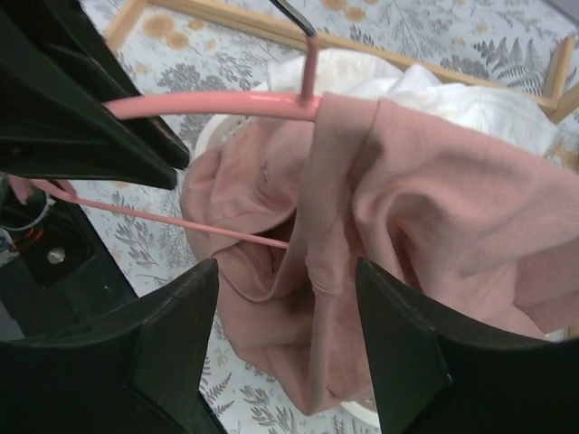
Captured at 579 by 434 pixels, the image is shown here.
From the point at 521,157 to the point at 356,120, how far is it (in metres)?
0.07

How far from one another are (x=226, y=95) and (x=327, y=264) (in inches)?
3.65

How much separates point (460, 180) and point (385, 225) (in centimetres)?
3.6

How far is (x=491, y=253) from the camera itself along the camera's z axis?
0.519ft

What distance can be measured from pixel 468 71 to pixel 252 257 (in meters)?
0.42

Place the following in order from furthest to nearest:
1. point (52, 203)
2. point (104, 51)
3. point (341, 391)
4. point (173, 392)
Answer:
point (52, 203), point (341, 391), point (104, 51), point (173, 392)

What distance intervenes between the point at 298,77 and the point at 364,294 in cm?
30.9

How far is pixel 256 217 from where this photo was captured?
0.27m

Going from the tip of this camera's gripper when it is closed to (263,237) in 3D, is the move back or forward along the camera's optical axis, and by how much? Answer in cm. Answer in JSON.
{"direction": "forward", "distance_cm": 11.8}

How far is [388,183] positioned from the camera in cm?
14.3

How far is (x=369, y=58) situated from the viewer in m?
0.38

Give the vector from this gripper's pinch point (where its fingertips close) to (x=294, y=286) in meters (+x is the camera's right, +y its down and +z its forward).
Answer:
(0.005, 0.029, 0.112)

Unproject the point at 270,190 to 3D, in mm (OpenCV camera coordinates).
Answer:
(-14, -23, 267)

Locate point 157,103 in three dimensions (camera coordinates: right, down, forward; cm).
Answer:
(-5.6, -5.0, 15.0)

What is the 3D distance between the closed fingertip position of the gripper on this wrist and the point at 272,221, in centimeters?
10.3

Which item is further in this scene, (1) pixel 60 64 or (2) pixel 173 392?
(1) pixel 60 64

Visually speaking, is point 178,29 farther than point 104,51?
Yes

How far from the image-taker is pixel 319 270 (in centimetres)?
18.3

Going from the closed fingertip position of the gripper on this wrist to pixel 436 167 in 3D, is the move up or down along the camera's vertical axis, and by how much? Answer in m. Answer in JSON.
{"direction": "up", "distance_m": 0.040}

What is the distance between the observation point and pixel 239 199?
0.29m

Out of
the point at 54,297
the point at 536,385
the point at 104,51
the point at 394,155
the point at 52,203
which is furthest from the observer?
the point at 52,203

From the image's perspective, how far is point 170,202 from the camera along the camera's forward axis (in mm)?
437

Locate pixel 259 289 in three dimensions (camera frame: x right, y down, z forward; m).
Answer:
(-0.024, 0.054, 0.281)

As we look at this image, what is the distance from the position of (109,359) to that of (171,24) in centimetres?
57.5

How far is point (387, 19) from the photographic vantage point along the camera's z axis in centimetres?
51.9

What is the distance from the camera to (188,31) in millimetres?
517

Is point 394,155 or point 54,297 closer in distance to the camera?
point 394,155
